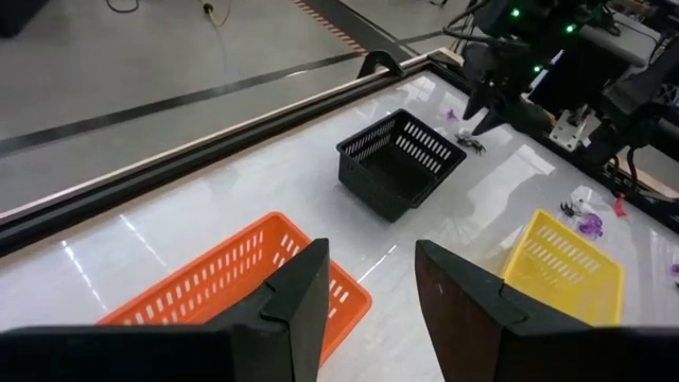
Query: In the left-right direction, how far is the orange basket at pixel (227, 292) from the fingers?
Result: About 4.2 in left.
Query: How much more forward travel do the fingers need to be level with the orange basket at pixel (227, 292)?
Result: Roughly 5.8 in ahead of the tips.
